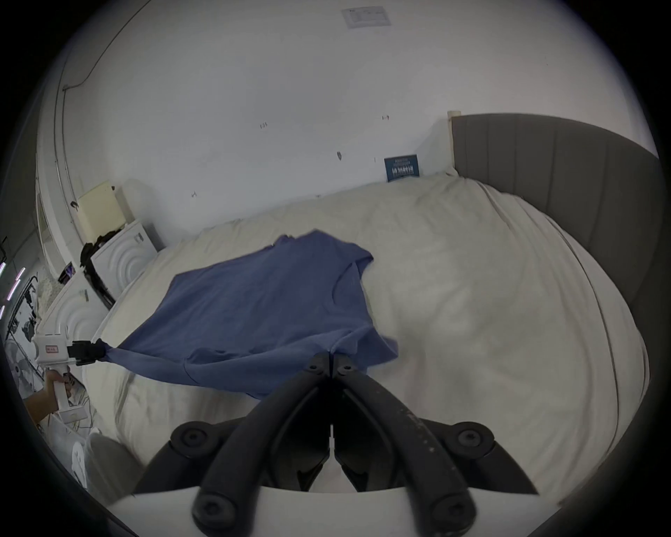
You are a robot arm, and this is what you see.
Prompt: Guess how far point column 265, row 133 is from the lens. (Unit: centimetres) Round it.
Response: About 85 cm

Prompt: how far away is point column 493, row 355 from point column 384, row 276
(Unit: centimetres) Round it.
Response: About 23 cm

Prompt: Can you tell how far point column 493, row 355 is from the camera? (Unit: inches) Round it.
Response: About 7 in

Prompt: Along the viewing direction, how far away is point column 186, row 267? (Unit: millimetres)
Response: About 671 mm

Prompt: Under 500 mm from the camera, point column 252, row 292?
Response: Yes

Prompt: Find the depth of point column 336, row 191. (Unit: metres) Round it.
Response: About 1.03 m

